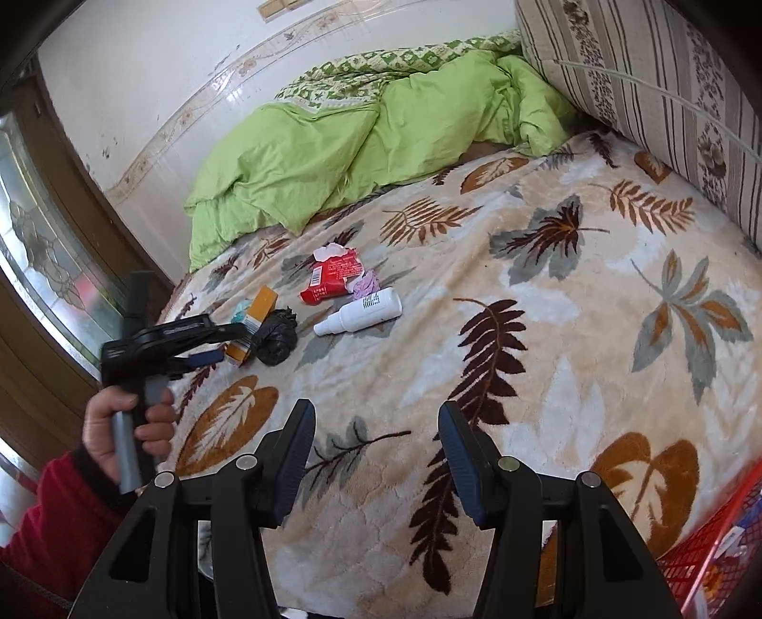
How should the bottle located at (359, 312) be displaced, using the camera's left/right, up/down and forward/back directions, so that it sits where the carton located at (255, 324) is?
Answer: left: 131 millimeters, down: 11 millimeters and forward: 48 millimeters
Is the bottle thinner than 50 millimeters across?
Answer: yes
